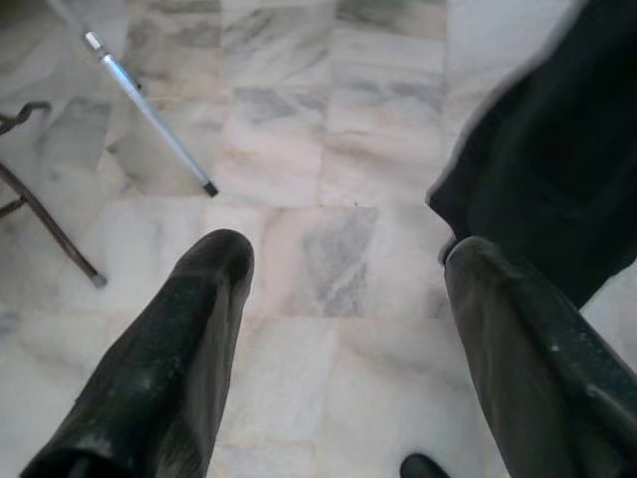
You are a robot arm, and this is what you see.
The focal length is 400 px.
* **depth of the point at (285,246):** 83.0 cm
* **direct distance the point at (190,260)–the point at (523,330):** 6.3 cm
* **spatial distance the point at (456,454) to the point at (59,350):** 76.9 cm
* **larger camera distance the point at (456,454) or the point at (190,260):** the point at (456,454)
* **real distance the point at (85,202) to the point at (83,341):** 31.4 cm
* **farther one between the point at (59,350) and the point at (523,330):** the point at (59,350)
